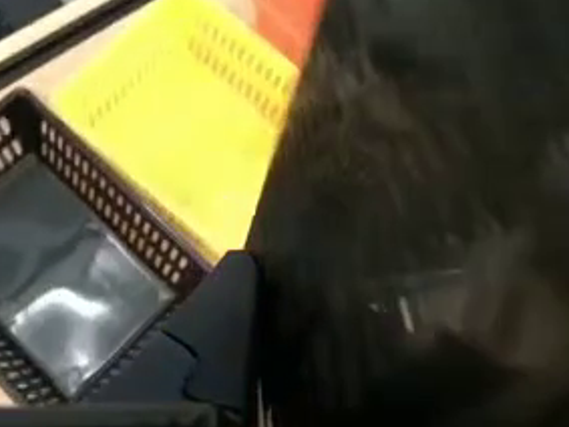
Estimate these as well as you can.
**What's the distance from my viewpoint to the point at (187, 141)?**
about 40.1 centimetres

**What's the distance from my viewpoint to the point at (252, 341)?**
about 7.4 centimetres

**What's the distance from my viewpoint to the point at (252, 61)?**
about 38.5 centimetres

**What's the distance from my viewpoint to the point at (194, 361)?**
about 6.8 centimetres

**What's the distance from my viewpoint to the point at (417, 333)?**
about 6.7 centimetres

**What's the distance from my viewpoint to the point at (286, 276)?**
about 9.0 centimetres

